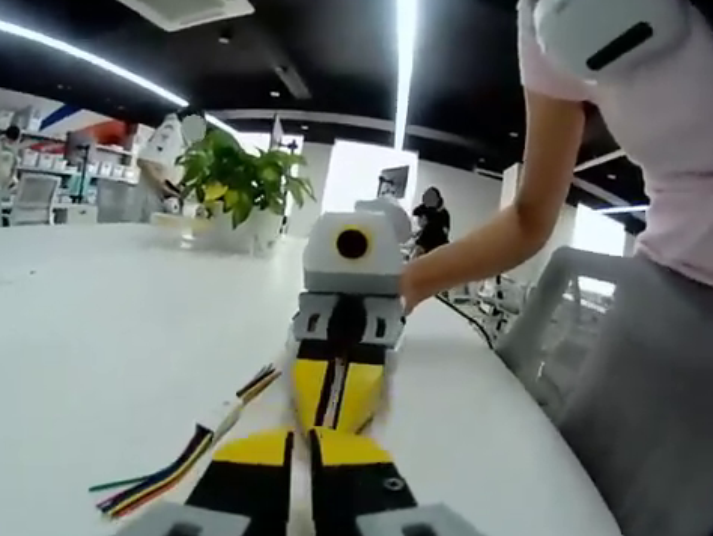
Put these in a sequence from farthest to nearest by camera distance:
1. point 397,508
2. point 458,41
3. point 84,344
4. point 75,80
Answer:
point 75,80 > point 458,41 > point 84,344 > point 397,508

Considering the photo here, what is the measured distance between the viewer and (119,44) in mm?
2465

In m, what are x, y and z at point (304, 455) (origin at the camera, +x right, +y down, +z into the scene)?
(-0.023, 0.094, 0.138)

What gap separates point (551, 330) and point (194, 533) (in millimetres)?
374

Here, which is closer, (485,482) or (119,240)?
(485,482)

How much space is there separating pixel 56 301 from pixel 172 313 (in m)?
0.133

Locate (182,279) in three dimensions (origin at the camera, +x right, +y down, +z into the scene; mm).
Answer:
(-253, 15, 415)

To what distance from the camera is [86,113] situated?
12.389 ft

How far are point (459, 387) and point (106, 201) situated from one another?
9.983 ft

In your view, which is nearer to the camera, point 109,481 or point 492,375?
point 109,481

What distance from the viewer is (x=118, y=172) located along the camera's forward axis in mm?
4362

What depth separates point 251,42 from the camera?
2.965 metres

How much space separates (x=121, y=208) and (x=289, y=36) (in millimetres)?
2607

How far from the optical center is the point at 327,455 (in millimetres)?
88

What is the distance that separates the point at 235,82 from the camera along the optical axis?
13.187 ft

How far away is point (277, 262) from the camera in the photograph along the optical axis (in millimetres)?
746

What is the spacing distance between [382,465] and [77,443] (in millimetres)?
136

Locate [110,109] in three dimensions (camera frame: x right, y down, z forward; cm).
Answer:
(-447.5, -316.0, 409.4)

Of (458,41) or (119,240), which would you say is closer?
(119,240)

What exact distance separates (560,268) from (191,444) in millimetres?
426

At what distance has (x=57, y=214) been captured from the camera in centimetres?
225.5

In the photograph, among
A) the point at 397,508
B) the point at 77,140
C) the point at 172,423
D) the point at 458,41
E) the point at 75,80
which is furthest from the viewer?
the point at 75,80

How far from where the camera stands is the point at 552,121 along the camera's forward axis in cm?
28.1
